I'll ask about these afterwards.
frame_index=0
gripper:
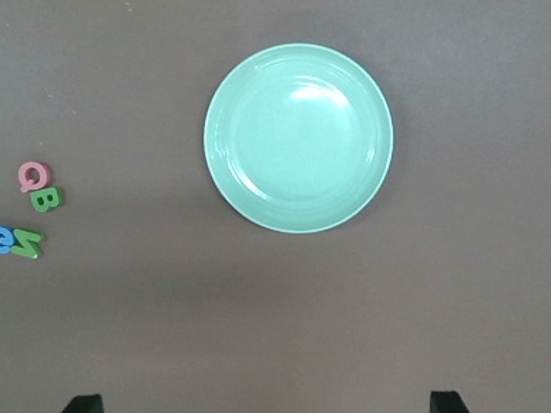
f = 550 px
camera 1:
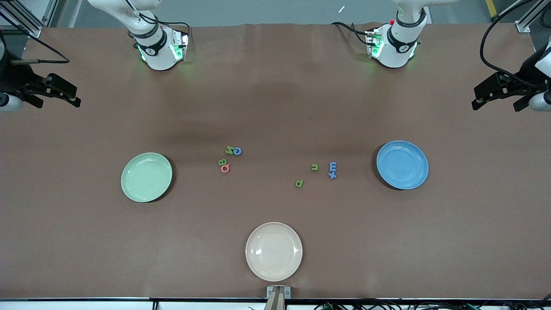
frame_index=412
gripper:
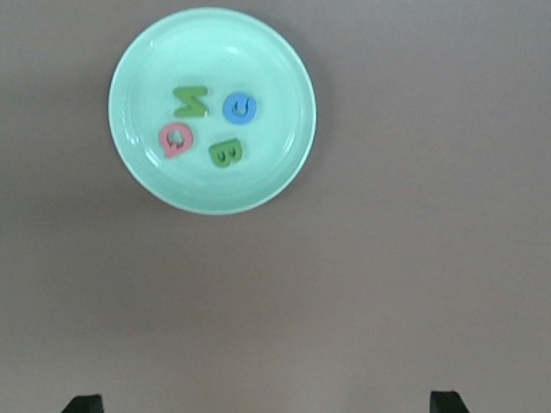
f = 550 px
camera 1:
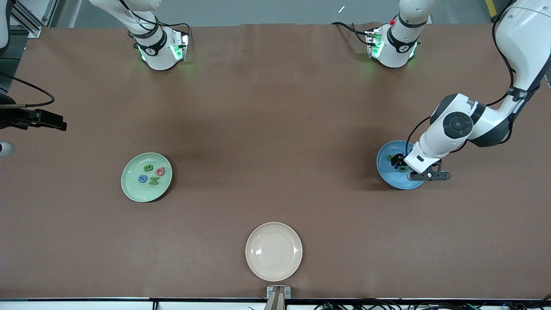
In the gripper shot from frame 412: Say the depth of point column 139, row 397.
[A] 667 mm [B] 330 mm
A
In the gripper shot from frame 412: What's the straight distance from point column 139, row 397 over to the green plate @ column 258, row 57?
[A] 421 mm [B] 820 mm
A
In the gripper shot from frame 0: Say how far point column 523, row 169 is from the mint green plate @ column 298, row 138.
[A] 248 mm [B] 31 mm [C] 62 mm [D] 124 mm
A
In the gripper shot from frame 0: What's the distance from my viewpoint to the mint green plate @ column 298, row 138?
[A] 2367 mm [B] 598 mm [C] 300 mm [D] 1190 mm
B
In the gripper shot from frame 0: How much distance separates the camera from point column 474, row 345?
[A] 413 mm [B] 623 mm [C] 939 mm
B
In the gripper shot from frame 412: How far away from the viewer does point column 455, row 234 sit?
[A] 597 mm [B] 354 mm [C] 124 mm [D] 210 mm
A
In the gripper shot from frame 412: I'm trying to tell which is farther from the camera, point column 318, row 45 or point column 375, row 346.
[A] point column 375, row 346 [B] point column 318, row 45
A
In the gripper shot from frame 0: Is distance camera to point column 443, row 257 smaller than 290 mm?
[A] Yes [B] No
B
